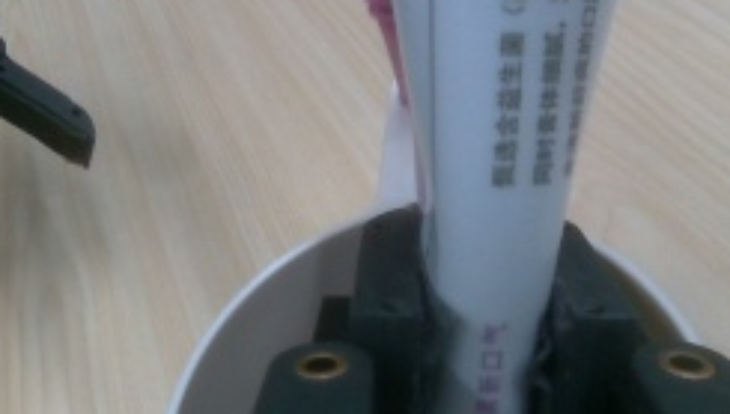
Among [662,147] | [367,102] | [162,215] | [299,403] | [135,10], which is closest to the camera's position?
[299,403]

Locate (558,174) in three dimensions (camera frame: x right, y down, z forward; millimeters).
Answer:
(21, -3, 68)

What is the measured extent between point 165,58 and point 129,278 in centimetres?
13.4

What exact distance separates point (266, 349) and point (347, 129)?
0.19 m

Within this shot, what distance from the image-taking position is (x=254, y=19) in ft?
1.11

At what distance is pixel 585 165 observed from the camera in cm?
23.7

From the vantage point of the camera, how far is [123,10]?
1.198 ft

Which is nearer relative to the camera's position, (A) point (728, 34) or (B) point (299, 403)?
(B) point (299, 403)

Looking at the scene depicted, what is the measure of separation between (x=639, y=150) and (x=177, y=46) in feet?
0.75

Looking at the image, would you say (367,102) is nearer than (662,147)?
No

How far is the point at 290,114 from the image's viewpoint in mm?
285

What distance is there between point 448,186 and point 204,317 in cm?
17.3

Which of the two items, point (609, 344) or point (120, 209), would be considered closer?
point (609, 344)

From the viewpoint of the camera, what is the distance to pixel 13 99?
0.23 metres

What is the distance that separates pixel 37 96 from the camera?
0.23m

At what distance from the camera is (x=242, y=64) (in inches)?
12.40

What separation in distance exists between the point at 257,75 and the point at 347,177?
84 mm

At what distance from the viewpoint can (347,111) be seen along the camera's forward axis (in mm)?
280

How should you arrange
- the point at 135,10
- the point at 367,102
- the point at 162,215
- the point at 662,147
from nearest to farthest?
the point at 662,147
the point at 162,215
the point at 367,102
the point at 135,10

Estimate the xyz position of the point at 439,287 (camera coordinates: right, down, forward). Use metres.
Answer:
(0.009, 0.010, 0.076)

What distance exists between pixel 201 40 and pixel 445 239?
291 mm

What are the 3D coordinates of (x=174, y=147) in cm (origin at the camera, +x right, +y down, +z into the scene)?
(-8.1, -2.6, 28.5)

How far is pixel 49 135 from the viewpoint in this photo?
9.44 inches
